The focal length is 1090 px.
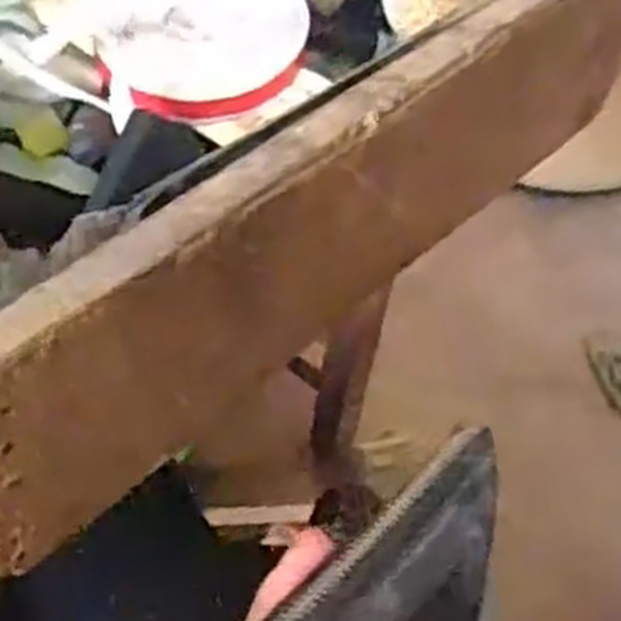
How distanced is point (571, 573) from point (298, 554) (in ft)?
3.827

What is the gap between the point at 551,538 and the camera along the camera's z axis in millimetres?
1351

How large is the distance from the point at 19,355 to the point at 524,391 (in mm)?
1122

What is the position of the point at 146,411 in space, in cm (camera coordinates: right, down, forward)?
(-5.6, 3.5, 36.9)

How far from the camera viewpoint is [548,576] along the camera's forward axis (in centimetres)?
135.1

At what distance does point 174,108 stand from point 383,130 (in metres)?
0.093

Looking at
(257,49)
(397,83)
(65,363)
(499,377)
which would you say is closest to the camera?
(65,363)

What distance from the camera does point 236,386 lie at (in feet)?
1.354

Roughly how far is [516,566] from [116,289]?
112.9 cm

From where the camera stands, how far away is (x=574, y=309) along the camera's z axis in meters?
1.425

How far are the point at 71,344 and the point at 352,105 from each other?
13.9 centimetres

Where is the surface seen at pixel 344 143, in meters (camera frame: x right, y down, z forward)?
(0.011, -0.057, 0.376)

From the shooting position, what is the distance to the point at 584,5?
0.489m

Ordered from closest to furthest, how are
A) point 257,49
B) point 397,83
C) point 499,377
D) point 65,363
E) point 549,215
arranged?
point 65,363, point 397,83, point 257,49, point 499,377, point 549,215

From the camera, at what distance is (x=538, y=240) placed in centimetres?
151.0

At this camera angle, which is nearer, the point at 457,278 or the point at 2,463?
the point at 2,463

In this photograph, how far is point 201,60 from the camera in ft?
1.502

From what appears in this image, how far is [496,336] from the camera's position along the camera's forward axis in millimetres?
1418

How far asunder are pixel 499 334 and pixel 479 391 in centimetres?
8.7

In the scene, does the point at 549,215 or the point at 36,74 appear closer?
the point at 36,74

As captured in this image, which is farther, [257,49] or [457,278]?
[457,278]

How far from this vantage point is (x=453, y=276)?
147.5 centimetres

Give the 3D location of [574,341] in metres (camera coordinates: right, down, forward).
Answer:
(0.322, 0.038, 1.391)
